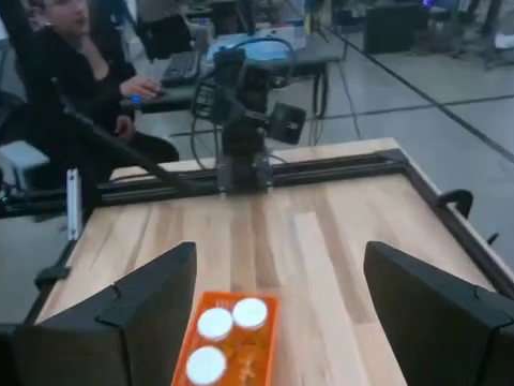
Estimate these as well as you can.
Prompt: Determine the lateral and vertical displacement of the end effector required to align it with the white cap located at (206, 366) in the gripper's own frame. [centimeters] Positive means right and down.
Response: -5.9, 26.9

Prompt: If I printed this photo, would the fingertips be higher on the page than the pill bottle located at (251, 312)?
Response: yes

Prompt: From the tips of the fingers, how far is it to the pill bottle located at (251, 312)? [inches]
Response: 14.4

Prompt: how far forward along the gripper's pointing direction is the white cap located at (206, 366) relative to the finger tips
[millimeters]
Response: 208

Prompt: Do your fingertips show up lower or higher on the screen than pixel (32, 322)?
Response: higher

